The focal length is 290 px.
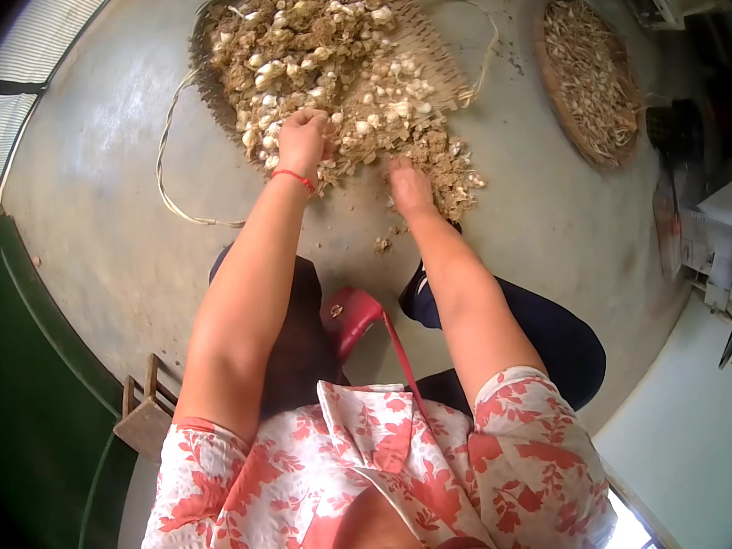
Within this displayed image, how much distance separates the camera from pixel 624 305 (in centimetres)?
87.9

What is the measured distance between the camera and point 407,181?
1.556ft

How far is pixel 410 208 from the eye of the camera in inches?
18.92

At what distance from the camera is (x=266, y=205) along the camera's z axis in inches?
11.08

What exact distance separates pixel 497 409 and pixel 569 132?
2.270 ft

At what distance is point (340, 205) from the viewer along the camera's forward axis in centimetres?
56.3

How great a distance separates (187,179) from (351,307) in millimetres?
406

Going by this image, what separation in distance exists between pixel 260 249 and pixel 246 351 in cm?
9.9

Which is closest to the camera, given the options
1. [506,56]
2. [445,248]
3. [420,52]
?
[445,248]

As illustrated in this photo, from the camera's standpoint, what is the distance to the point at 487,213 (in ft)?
2.092

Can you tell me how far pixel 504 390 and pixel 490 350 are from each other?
0.147 ft

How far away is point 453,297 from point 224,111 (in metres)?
0.449

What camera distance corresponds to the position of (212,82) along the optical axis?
0.367 m

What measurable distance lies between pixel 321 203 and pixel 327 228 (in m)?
0.052

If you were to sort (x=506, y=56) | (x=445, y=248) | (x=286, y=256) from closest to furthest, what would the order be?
(x=286, y=256) → (x=445, y=248) → (x=506, y=56)

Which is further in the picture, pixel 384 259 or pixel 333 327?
pixel 384 259

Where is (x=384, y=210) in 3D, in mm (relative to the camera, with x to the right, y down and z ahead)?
(38, -132, 585)

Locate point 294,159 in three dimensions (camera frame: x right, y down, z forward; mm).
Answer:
(-82, -129, 301)

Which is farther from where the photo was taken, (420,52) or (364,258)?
(364,258)

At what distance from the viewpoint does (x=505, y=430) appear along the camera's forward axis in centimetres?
18.3

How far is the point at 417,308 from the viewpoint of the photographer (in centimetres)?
57.3

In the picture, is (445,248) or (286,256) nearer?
(286,256)

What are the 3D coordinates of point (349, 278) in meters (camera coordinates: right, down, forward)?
(-0.035, 0.008, 0.623)
